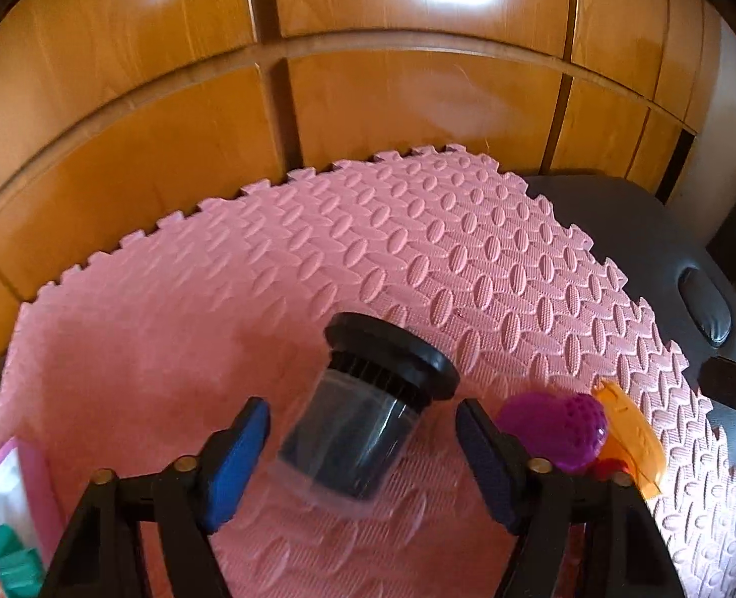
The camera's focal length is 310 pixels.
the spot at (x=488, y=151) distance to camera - 13.8 in.
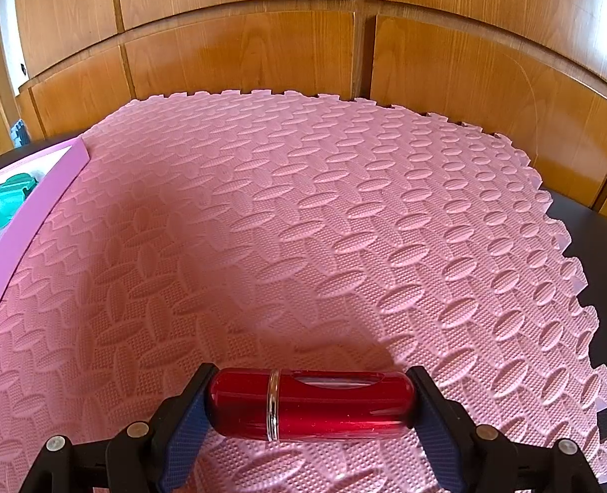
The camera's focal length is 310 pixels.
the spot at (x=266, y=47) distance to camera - 13.3 in.
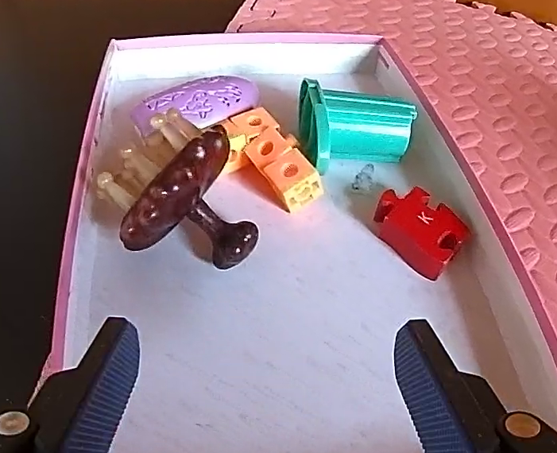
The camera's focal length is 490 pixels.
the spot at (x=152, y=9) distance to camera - 17.9 in.
